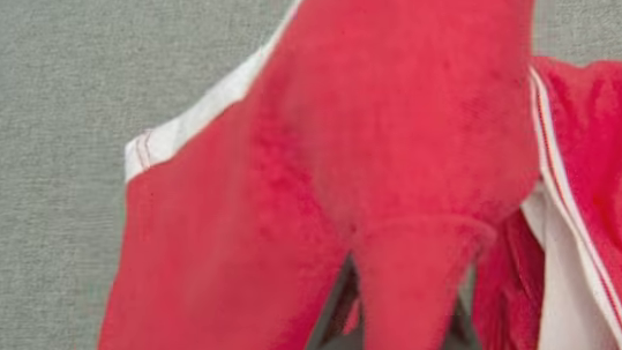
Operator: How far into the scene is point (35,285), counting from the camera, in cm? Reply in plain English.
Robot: The depth of point (35,285) is 23.9 centimeters.
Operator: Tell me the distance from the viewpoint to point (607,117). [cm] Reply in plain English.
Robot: The distance from the camera to point (607,117) is 19.1 centimeters.
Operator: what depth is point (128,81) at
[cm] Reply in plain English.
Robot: The camera sees point (128,81) at a depth of 27.2 centimeters.
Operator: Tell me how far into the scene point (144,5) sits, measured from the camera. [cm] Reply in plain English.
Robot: The camera is separated from point (144,5) by 29.3 centimeters.
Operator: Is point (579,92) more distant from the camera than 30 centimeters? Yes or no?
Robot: No.
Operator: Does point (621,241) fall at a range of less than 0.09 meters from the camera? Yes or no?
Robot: No.
